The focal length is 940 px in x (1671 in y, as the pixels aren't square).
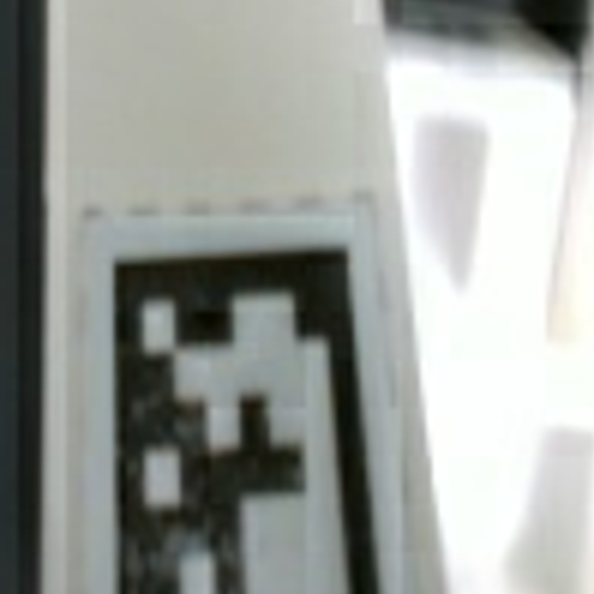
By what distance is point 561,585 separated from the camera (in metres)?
0.21

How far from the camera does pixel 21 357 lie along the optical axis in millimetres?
190

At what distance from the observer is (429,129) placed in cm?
19.4

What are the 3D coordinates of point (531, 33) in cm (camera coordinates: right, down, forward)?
(4.6, -2.9, 19.4)

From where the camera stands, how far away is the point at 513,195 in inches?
7.61

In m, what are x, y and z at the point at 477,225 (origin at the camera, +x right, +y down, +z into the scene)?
(0.036, -0.008, 0.197)

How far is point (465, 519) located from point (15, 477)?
0.10 meters

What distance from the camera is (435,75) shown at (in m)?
0.17

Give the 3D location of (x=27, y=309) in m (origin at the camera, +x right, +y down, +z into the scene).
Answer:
(-0.055, 0.001, 0.189)

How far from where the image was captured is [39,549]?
198mm

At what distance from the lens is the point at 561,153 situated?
0.635 ft

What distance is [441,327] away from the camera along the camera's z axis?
20.1 cm

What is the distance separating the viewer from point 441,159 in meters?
0.20
